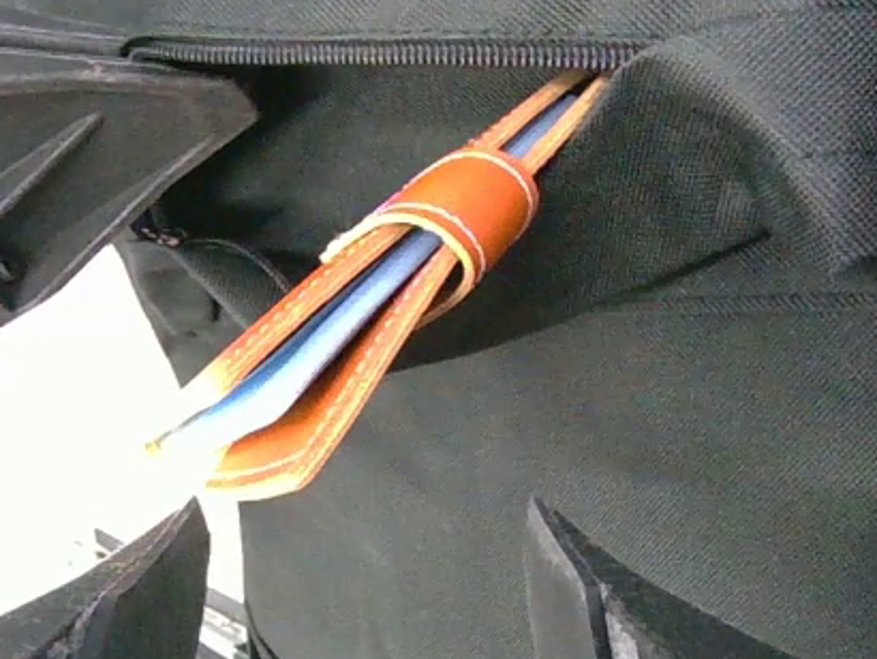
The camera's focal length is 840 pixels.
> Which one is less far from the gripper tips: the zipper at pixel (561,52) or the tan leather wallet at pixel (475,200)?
The tan leather wallet.
